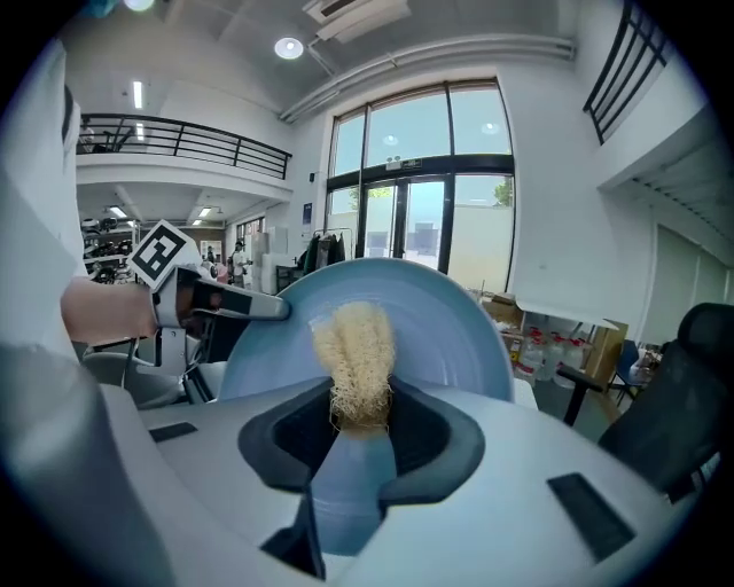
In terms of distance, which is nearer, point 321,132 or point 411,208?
point 411,208

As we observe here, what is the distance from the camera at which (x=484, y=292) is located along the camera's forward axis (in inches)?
82.54

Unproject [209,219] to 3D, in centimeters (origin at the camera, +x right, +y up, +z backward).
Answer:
(-572.0, 260.8, -488.0)

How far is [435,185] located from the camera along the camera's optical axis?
2382 millimetres

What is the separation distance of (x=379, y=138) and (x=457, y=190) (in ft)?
6.20

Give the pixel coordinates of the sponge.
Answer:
(358, 349)

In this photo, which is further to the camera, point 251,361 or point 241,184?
point 241,184

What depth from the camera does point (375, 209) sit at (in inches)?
118.36

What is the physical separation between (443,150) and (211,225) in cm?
756.2

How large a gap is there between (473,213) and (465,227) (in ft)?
0.79

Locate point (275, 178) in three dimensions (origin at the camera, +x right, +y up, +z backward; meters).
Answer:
(-2.078, 2.640, -3.420)

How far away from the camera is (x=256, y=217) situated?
4.93m

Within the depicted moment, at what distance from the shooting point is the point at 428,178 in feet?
7.91

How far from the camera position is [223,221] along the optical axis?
17.645 ft

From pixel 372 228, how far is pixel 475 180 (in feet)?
6.24

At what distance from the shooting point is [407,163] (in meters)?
2.47

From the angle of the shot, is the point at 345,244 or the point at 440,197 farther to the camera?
the point at 345,244

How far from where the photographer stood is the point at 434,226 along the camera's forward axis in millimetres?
2507
